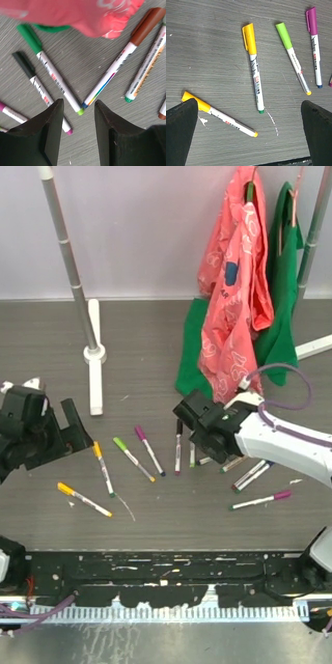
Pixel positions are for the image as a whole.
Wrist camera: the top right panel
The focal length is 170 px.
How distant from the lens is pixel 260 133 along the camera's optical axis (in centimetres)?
30.6

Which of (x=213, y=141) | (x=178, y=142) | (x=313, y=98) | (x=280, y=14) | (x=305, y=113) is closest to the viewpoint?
(x=178, y=142)

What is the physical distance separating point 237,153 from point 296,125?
124 mm

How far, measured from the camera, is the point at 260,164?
33.2 cm

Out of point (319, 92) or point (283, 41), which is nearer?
point (283, 41)

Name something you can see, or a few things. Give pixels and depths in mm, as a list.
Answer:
- pen caps [249,38]: 231 mm
- pens [257,83]: 258 mm

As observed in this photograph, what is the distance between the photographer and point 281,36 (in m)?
0.252

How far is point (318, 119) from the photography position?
4.20 inches

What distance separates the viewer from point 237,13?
0.739 ft

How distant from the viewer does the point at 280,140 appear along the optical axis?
33.1 cm

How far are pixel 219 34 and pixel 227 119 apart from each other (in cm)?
12.5

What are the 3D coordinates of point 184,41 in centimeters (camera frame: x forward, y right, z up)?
(21.3, -7.9, 5.2)

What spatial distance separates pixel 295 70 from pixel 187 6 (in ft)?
0.605

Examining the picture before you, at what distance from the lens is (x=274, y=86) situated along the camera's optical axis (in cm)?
28.5

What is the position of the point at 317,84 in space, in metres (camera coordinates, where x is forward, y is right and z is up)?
(0.310, 0.125, -0.003)

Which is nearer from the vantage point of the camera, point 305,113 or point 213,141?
point 305,113

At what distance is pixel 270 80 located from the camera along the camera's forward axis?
27.8 cm

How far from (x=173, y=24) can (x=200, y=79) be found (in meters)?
0.077
